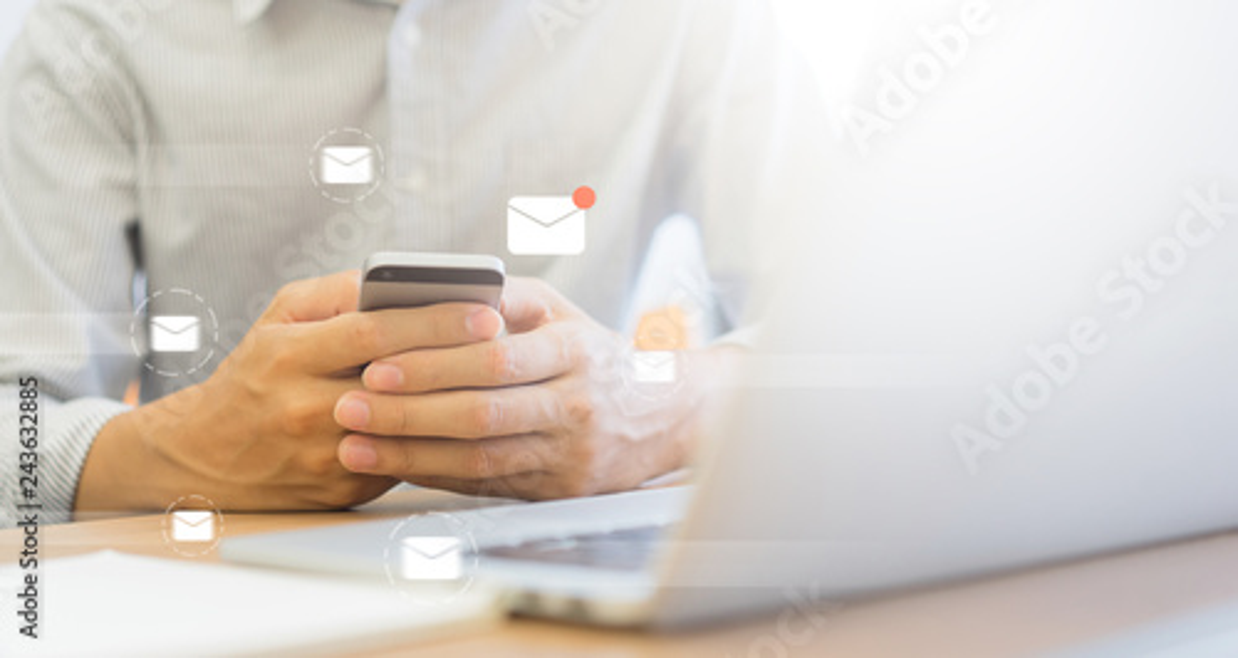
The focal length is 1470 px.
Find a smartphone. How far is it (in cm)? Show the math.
Location: (429, 280)
Endpoints: (362, 283), (506, 278)
Span in pixels = √((506 − 362)² + (283 − 278)²) = 144 px
Actual span ≈ 6.5 cm
Depth = focal length × actual span / span in pixels = 1470 × 6.5 / 144 = 66.4 cm
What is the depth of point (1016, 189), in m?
0.462
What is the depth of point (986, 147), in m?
0.455
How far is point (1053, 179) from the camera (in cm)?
47.1
